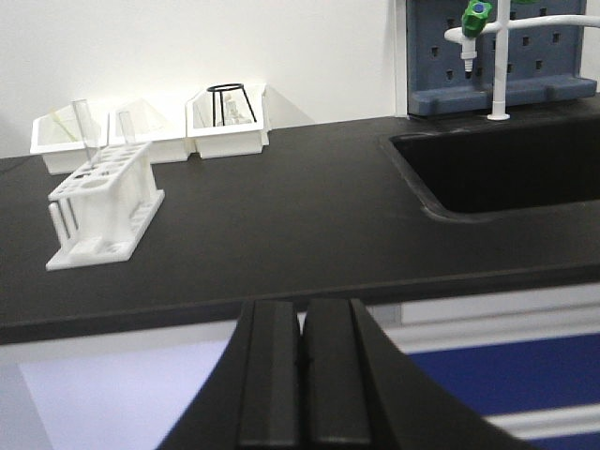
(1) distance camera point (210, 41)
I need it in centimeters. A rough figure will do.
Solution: 110 cm
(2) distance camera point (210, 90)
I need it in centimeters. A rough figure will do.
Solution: 99 cm
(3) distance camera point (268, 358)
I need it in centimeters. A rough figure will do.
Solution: 9 cm
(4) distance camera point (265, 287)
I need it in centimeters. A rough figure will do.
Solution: 49 cm
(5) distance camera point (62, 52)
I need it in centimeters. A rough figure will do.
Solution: 110 cm
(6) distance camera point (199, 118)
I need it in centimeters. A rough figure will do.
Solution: 100 cm
